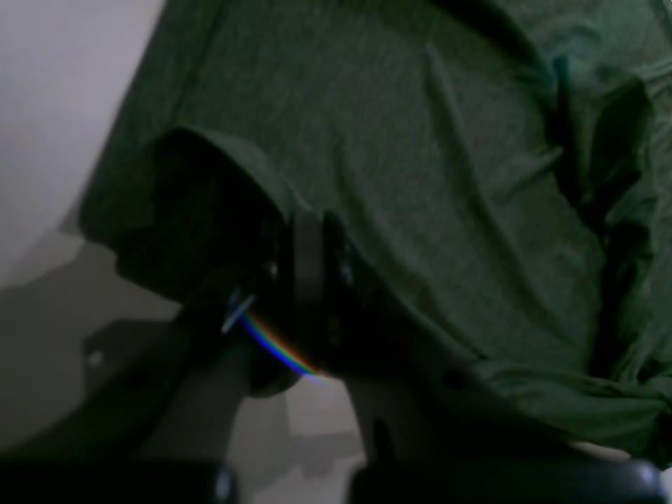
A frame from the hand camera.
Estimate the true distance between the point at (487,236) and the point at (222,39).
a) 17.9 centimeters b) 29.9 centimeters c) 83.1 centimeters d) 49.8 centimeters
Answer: a
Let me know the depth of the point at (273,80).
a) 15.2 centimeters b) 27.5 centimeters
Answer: a
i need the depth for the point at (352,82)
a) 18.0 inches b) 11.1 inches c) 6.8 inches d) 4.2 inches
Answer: c
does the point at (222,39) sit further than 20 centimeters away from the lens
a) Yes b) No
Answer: b
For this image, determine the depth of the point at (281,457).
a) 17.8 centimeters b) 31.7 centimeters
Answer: a
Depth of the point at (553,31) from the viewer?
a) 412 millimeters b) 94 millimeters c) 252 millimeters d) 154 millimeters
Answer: c
